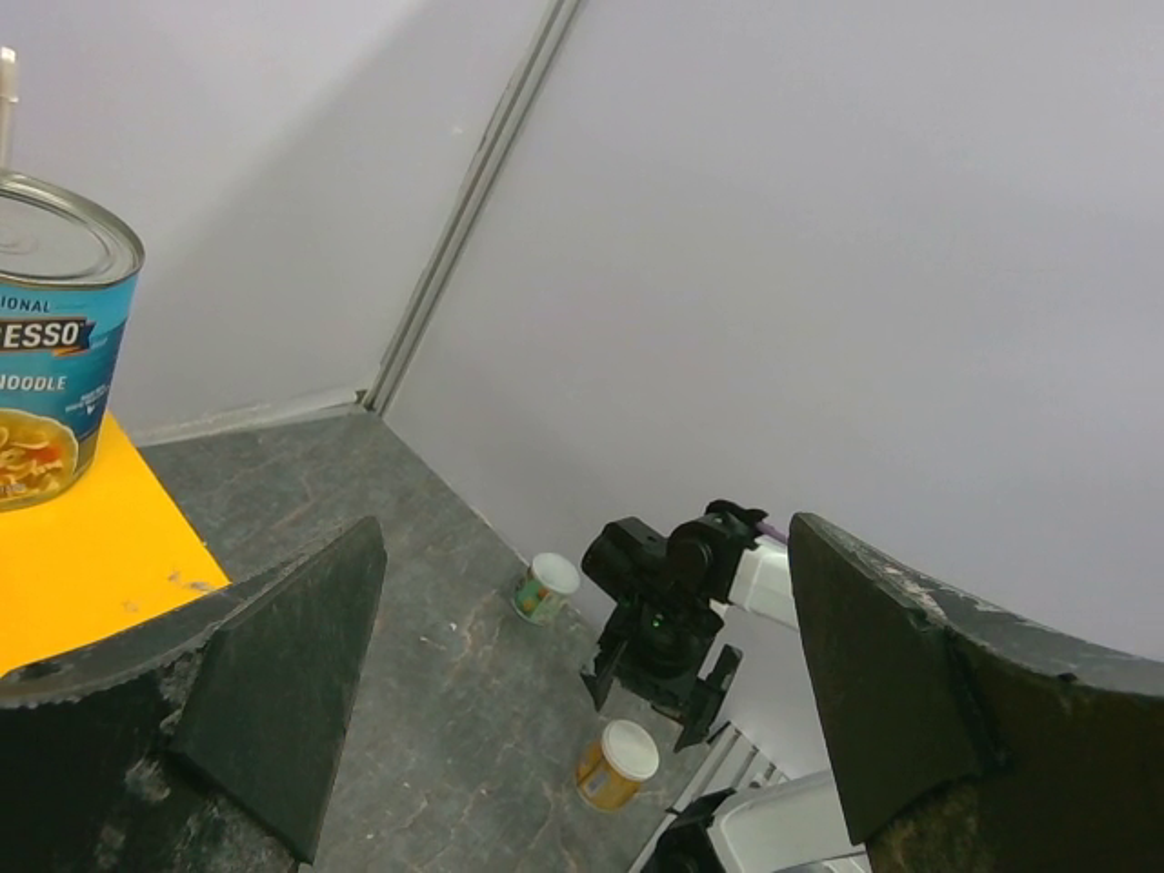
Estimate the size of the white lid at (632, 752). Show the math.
Physical size ≈ 6.7 cm
Edges: (606, 726), (654, 774)
Size in pixels = √((654 - 606)² + (774 - 726)²) = 68 px
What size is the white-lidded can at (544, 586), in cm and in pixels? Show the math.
Physical size ≈ 9.3 cm
Edges: (521, 616), (567, 559)
Size in pixels = √((567 - 521)² + (616 - 559)²) = 73 px
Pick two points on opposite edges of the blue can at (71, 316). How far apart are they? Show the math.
Physical size ≈ 12.4 cm
Edges: (71, 193), (71, 484)
Size in pixels = 484 - 193 = 291 px
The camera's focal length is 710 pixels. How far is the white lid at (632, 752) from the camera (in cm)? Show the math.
Distance = focal length · physical size / size in pixels = 710 · 6.7 / 68 = 70.0 cm
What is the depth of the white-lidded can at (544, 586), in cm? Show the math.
Distance = focal length · physical size / size in pixels = 710 · 9.3 / 73 = 90.5 cm
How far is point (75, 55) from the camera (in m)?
0.537
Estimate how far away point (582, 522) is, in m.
1.016
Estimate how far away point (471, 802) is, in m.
0.678
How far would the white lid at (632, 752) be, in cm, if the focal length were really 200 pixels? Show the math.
Distance = focal length · physical size / size in pixels = 200 · 6.7 / 68 = 19.7 cm
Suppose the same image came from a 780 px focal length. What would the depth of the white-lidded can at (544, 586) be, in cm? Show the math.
Distance = focal length · physical size / size in pixels = 780 · 9.3 / 73 = 99.4 cm
